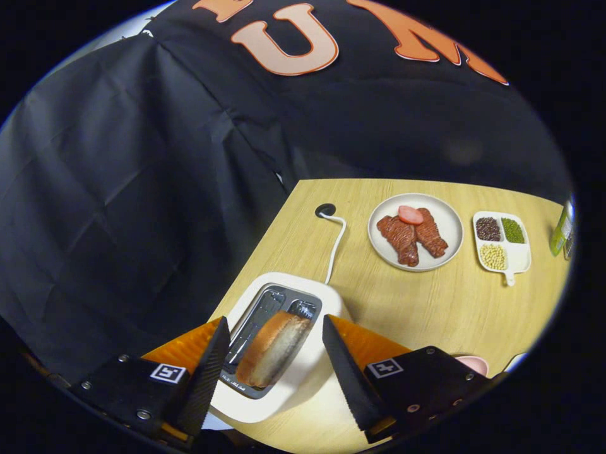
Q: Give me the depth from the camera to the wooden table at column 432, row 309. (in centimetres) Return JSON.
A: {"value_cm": 27.3}
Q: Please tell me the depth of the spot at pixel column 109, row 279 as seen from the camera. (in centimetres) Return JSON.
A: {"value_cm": 44.1}
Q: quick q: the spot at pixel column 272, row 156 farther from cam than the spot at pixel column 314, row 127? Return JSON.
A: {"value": true}
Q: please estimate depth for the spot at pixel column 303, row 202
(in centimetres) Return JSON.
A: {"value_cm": 60.9}
